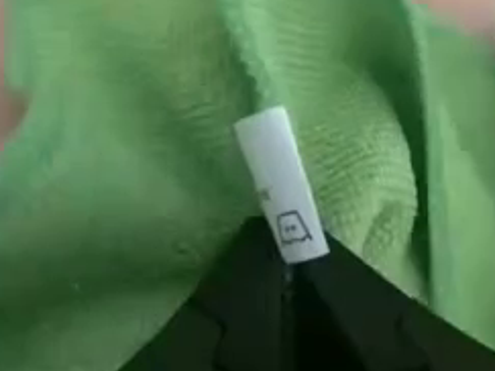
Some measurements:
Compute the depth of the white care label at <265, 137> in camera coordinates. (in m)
The camera is separated from the white care label at <265, 137> by 0.092 m.

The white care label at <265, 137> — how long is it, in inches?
The actual length of the white care label at <265, 137> is close to 0.8 in.

